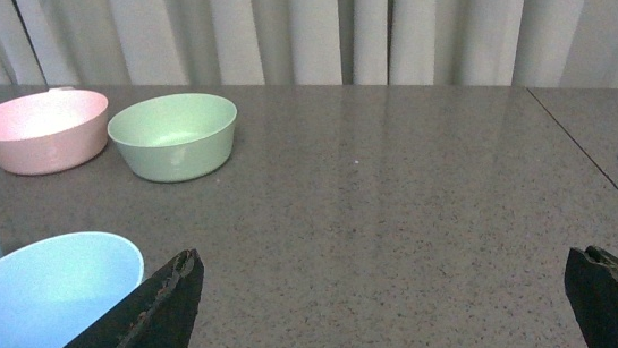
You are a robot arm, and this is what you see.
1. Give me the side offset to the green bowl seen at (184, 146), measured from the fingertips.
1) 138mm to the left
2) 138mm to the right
1)
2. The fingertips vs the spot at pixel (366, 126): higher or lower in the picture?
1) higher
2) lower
2)
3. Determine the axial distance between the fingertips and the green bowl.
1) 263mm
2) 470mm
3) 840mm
1)
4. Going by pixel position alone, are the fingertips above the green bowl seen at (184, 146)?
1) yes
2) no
2)
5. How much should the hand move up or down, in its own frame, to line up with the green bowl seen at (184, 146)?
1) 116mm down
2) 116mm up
1)
